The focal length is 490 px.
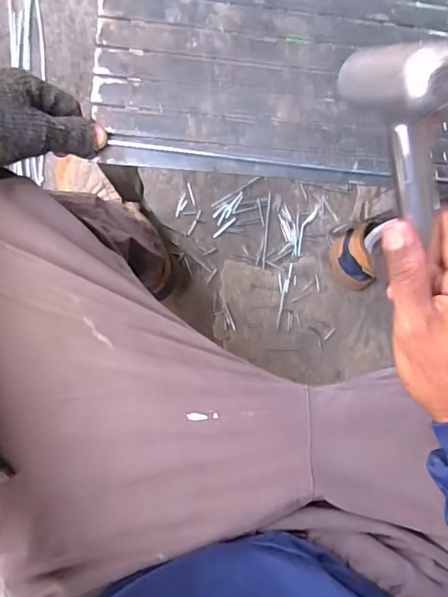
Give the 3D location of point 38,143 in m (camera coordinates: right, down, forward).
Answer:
(-0.137, -0.115, 0.365)

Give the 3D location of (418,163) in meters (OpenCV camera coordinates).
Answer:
(0.113, -0.079, 0.278)

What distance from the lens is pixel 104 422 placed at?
0.35 metres

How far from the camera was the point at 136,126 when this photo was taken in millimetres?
417

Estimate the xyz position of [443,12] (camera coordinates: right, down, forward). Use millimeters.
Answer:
(205, -268, 436)

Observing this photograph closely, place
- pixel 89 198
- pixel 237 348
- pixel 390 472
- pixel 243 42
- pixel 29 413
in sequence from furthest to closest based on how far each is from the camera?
pixel 237 348 → pixel 89 198 → pixel 243 42 → pixel 390 472 → pixel 29 413

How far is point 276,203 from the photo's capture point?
32.29 inches

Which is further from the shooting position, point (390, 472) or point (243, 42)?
point (243, 42)

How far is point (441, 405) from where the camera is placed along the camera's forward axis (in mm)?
300

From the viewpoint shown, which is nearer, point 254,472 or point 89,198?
point 254,472

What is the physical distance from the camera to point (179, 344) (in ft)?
1.23

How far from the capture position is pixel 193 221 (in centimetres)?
81.4

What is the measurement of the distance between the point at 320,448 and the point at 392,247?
16.8cm

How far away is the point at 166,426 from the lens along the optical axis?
0.36 metres

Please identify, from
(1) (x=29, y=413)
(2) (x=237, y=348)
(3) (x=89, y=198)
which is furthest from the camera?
(2) (x=237, y=348)

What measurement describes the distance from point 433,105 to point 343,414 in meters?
0.25

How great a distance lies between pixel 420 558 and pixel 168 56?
453mm

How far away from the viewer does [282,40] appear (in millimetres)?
423

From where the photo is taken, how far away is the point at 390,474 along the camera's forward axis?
38.2 centimetres

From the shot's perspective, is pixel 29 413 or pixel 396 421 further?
pixel 396 421

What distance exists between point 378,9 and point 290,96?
0.12 meters

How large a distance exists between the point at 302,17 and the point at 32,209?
0.29 metres

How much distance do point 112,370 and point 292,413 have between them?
0.14 metres
